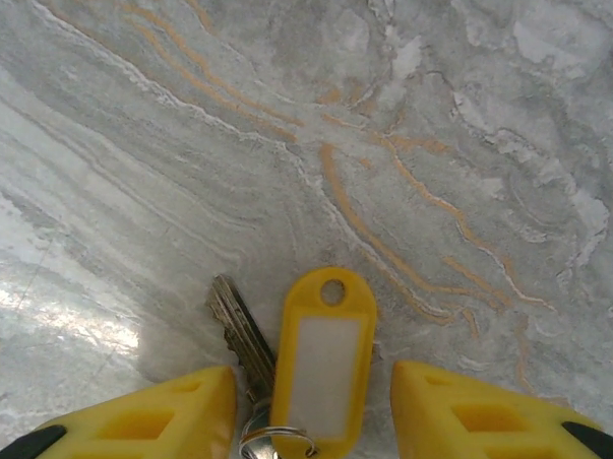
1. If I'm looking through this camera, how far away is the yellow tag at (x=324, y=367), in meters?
0.093 meters
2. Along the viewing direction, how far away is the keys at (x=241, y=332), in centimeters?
9.2 centimeters
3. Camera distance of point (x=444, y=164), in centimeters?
9.3 centimeters
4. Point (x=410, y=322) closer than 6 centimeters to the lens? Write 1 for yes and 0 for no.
0
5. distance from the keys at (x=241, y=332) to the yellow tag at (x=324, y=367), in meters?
0.021 meters
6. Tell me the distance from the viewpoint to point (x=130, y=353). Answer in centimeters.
9.0 centimeters
